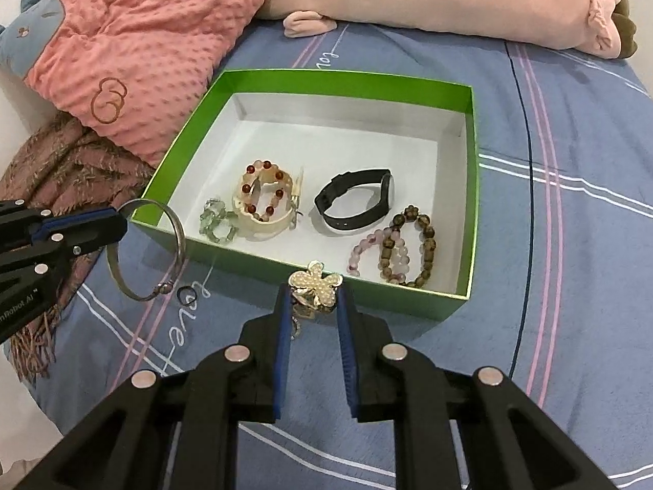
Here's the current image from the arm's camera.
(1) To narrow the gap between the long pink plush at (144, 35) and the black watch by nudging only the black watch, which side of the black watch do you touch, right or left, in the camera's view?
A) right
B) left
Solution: A) right
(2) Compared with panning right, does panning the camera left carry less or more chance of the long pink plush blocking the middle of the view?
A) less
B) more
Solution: B) more
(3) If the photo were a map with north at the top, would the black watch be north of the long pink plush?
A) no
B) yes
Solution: A) no
